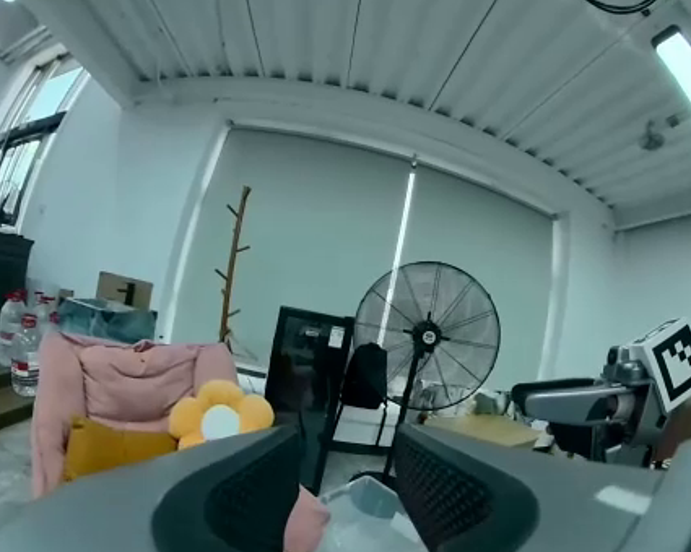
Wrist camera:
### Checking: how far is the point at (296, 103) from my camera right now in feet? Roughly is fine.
Roughly 6 ft.

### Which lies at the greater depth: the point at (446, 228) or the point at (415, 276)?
The point at (446, 228).

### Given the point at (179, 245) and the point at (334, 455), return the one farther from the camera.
The point at (179, 245).

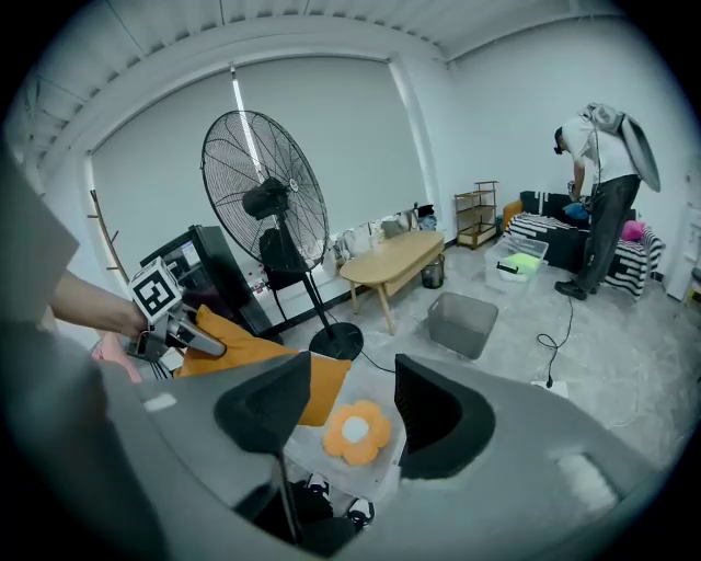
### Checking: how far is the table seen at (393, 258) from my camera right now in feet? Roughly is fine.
Roughly 4 ft.

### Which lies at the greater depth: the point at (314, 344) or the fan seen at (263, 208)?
The point at (314, 344).

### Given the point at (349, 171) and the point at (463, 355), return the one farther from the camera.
The point at (349, 171).

